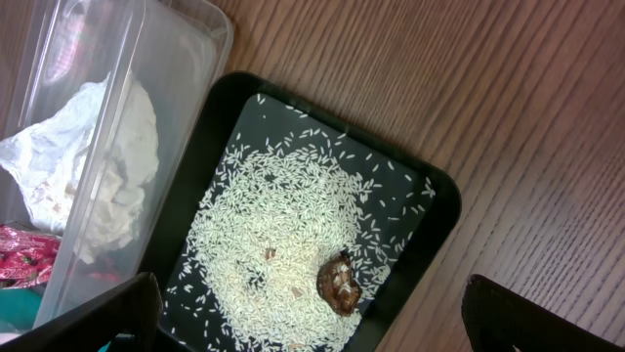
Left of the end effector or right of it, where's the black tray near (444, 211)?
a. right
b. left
a. right
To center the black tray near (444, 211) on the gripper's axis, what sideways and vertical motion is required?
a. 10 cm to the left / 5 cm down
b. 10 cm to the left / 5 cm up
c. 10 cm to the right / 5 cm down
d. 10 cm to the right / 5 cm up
c. 10 cm to the right / 5 cm down
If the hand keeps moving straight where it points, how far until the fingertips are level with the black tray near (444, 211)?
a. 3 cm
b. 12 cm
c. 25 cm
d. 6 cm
b. 12 cm
